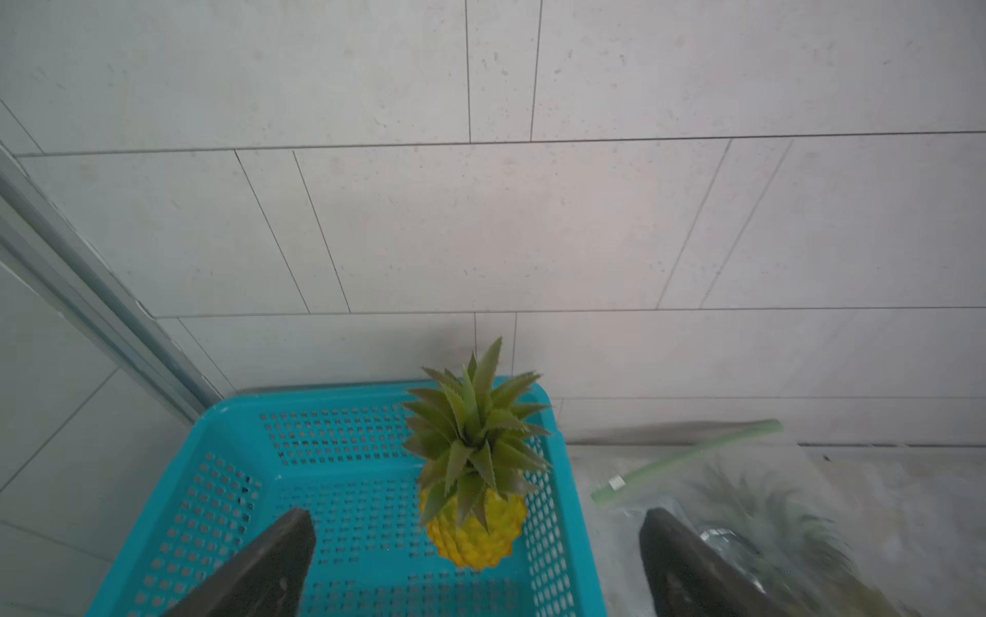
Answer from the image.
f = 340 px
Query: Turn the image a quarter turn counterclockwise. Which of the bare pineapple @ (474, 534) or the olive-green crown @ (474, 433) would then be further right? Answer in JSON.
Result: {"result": "the bare pineapple"}
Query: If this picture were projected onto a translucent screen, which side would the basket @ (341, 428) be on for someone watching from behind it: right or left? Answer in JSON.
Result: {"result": "right"}
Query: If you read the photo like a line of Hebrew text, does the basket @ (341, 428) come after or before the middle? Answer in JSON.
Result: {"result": "after"}
